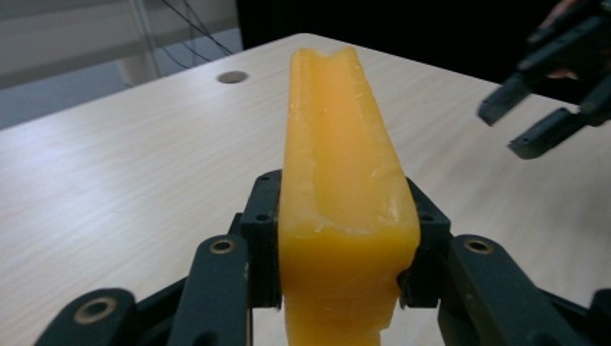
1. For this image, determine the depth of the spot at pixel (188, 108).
Approximately 17.7 inches
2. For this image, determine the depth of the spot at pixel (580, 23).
Approximately 9.3 inches
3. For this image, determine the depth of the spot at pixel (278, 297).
Approximately 3.2 inches
